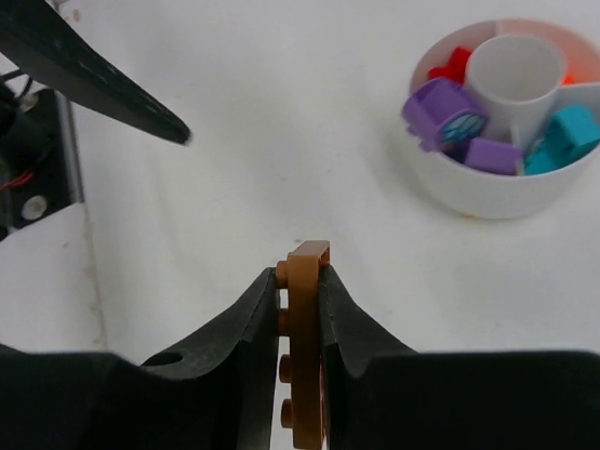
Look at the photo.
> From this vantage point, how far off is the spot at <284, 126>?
46.3 centimeters.
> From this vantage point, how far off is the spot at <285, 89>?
48.3 centimeters.
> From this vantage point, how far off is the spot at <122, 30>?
59.6 centimeters.
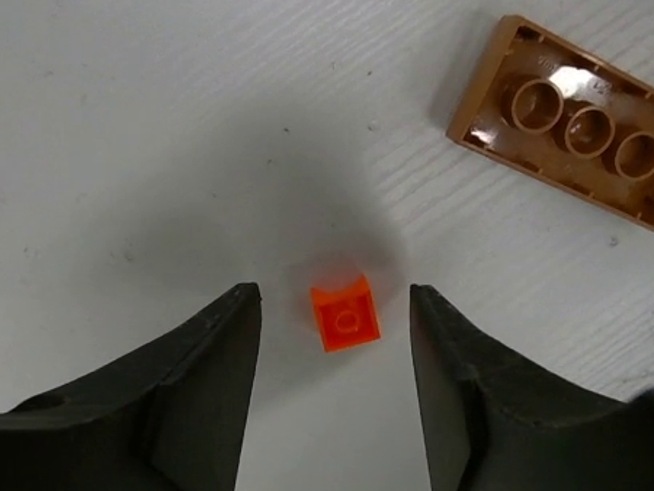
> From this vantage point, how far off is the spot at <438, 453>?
10.5 centimeters.
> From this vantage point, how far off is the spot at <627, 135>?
13.9 centimeters.
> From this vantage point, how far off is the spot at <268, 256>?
15.4 centimeters.
